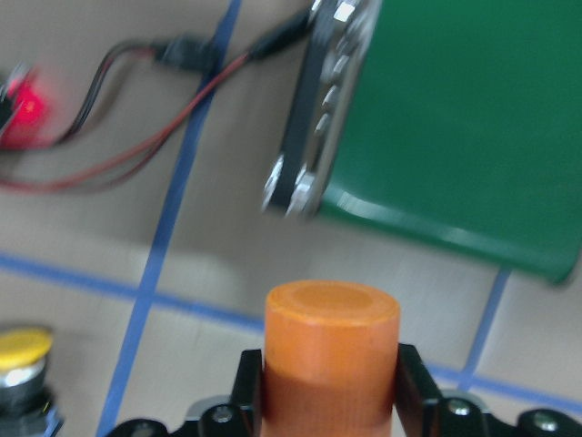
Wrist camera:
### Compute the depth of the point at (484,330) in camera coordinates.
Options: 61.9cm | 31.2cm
31.2cm

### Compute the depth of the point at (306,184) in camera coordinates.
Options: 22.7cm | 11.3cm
22.7cm

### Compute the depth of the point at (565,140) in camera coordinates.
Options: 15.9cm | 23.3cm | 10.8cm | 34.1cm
23.3cm

